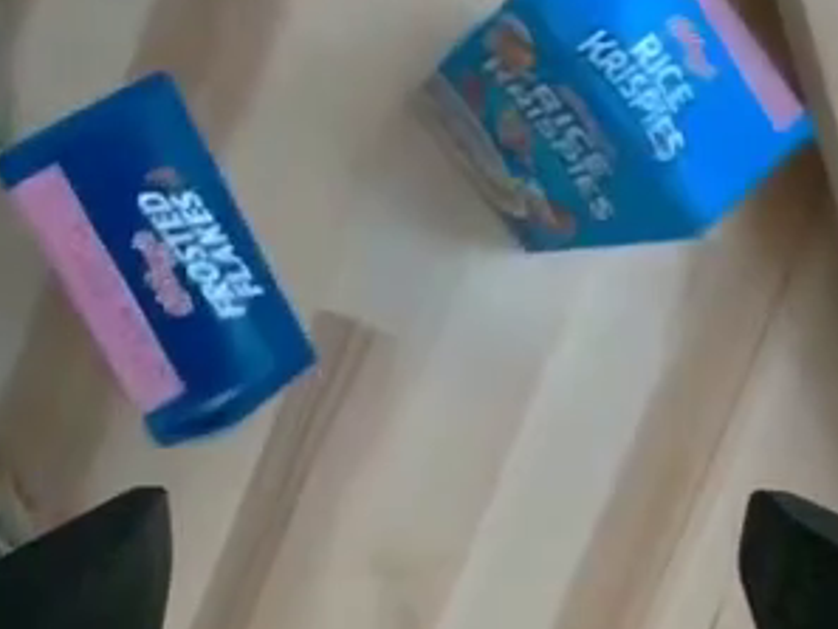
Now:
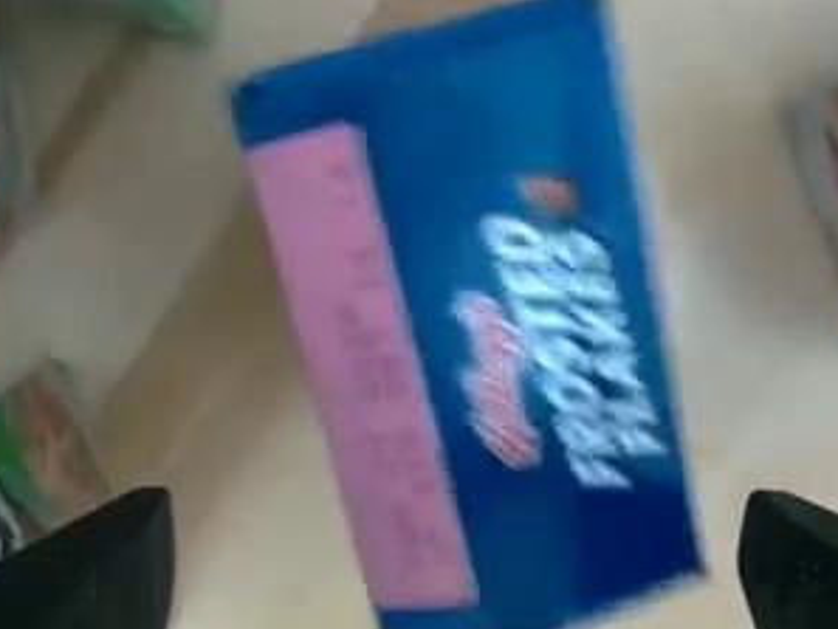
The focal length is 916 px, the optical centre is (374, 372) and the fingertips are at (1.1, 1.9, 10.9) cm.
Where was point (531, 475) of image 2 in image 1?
[191, 317]
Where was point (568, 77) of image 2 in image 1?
[161, 116]
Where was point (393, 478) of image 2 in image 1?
[125, 338]
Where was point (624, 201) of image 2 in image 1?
[210, 172]
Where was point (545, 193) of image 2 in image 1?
[161, 175]
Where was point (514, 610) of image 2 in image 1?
[206, 391]
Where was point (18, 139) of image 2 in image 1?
out of view
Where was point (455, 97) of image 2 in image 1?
[104, 138]
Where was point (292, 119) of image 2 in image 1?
[28, 167]
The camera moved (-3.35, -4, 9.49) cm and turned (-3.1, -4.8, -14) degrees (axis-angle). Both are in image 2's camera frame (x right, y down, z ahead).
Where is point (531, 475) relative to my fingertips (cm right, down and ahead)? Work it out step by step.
In image 1: (191, 317)
Lens distortion: small
Without the rotation = (191, 317) rotated by (3.1, 4.8, 14) degrees = (293, 235)
Parallax in y = 235 − 475 = -240 px
Pixels from centre = 235 − 372 = -137 px
Depth = (focal length × move down − pixels from centre × move ahead) / parallax = (916 × (-4) − (-137) × 9.49) / (-240) = (-3664 − (-1300.13)) / (-240) = -2363.87 / (-240) = 9.8 cm
Right of the camera = (x − centre x) × depth / focal length = (531 − 374) × 9.8 / 916 = 1.7 cm
Down from the camera = (y − centre y) × depth / focal length = (475 − 372) × 9.8 / 916 = 1.1 cm
Offset = (right, down, depth) − fingertips = (1.7, 1.1, 9.8) − (1.1, 1.9, 10.9) = (0.6, -0.8, -1.1) cm
Would the fingertips close on that exact spot? maybe
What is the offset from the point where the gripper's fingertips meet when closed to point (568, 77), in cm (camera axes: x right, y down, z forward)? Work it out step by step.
In image 1: (161, 116)
Lens distortion: small
Without the rotation = (161, 116) rotated by (3.1, 4.8, 14) degrees = (311, 31)
Parallax in x = 311 − 568 = -257 px
Pixels from centre = 311 − 374 = -63 px
Depth = (focal length × move right − pixels from centre × move ahead) / parallax = (916 × (-3.35) − (-63) × 9.49) / (-257) = (-3068.6 − (-597.87)) / (-257) = -2470.73 / (-257) = 9.6 cm
Right of the camera = (x − centre x) × depth / focal length = (568 − 374) × 9.6 / 916 = 2.0 cm
Down from the camera = (y − centre y) × depth / focal length = (77 − 372) × 9.6 / 916 = -3.1 cm
Offset = (right, down, depth) − fingertips = (2.0, -3.1, 9.6) − (1.1, 1.9, 10.9) = (0.9, -5.0, -1.3) cm
Would the fingertips close on that exact spot? no
